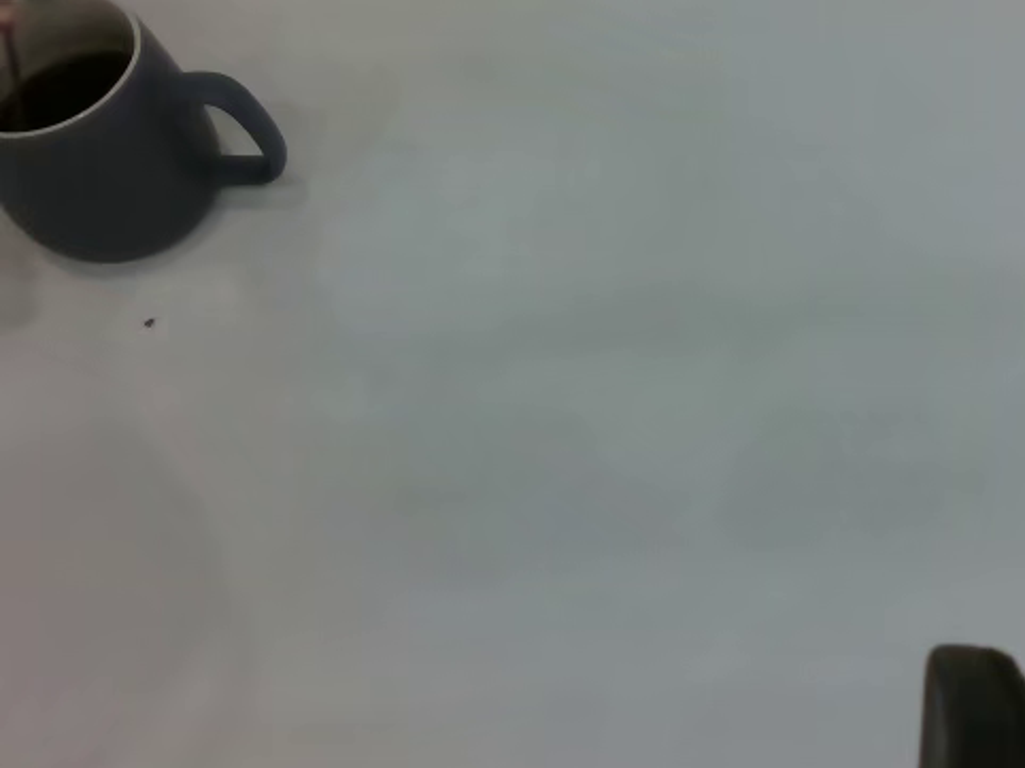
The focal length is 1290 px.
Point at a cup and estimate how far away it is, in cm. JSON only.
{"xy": [96, 156], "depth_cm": 52.7}
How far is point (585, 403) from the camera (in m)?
0.535
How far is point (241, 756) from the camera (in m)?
0.467
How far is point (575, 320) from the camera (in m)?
0.556
